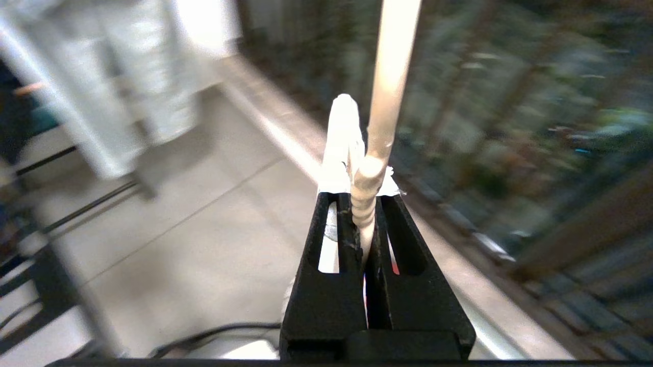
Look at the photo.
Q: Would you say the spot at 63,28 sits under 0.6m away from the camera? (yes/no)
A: no
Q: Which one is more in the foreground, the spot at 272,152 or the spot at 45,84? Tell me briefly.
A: The spot at 45,84, by the look of it.
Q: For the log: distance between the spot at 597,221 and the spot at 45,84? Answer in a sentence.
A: My estimate is 1.342m.
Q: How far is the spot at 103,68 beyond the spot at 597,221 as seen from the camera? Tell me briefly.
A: Close to 0.268m.
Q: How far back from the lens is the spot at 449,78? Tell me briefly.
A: About 0.788m from the camera.
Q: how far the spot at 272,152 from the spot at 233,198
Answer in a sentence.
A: They're about 0.301m apart.
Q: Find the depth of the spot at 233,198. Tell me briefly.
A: Estimated at 1.539m.
